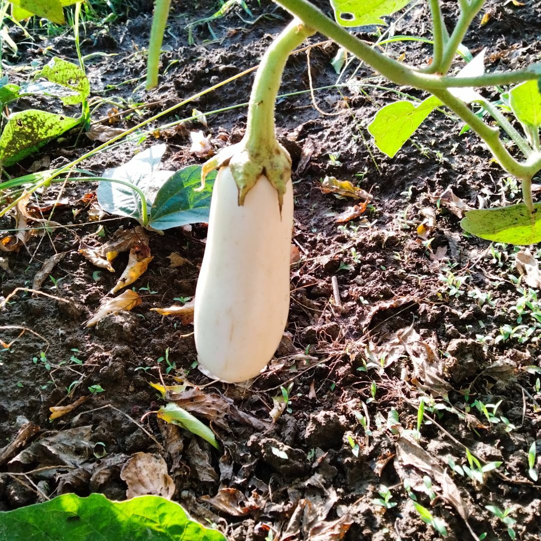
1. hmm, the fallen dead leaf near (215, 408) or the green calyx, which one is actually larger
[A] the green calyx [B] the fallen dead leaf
A
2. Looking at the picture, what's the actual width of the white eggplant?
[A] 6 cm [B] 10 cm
A
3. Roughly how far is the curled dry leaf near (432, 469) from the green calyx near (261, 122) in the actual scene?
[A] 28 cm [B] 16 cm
A
